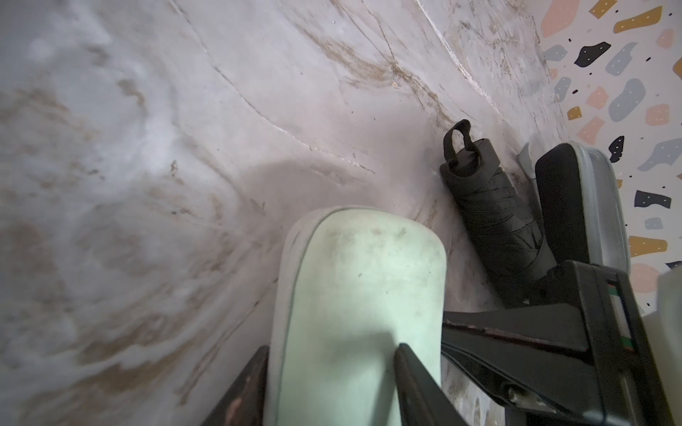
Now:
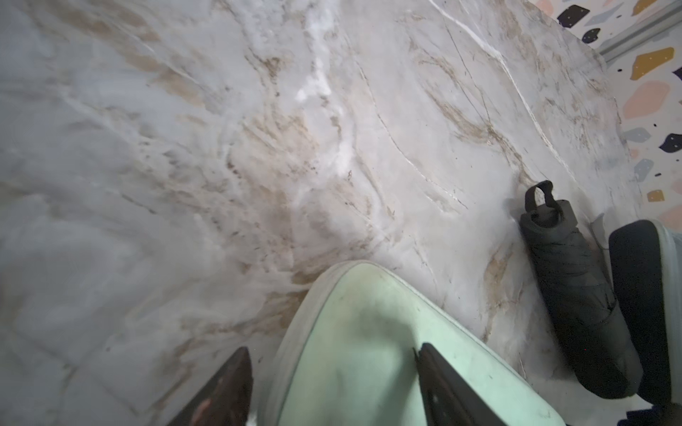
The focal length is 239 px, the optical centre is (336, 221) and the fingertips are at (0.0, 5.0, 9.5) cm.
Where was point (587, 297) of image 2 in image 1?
[514, 242]
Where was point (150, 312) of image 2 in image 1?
out of view
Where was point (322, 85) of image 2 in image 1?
[90, 29]
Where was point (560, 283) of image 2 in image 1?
[487, 233]
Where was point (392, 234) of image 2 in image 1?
[265, 236]
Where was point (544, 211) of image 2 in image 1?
[463, 157]
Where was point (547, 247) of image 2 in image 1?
[470, 197]
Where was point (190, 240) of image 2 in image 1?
out of view
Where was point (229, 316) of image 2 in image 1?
out of view
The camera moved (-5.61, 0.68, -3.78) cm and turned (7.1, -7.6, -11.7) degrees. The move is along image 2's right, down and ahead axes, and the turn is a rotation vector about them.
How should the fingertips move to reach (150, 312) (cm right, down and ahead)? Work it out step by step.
Match in image 1: out of view, so can't triangulate
Depth ≈ 9.1 cm
Right of the camera ≈ -7.1 cm
Down from the camera ≈ 3.3 cm
Offset = (right, down, depth) − fingertips = (-7.1, 3.3, 9.1) − (0.0, 5.0, 9.5) = (-7.1, -1.7, -0.4) cm
If I closed now, would that point be between the fingertips? no
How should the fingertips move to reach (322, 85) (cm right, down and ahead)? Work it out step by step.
Match in image 1: (90, 29)
Lens distortion: small
With the camera's turn undone = (90, 29) rotated by (-7.1, 7.6, 11.7) degrees = (196, 56)
Parallax in x = 196 − 322 = -126 px
Pixels from centre = 196 − 336 = -140 px
Depth = (focal length × move right − pixels from centre × move ahead) / parallax = (239 × (-5.61) − (-140) × (-3.78)) / (-126) = (-1340.79 − 529.2) / (-126) = -1869.99 / (-126) = 14.8 cm
Right of the camera ≈ -0.9 cm
Down from the camera ≈ -7.9 cm
Offset = (right, down, depth) − fingertips = (-0.9, -7.9, 14.8) − (0.0, 5.0, 9.5) = (-0.9, -12.9, 5.3) cm
If I closed now, would that point be between the fingertips? no
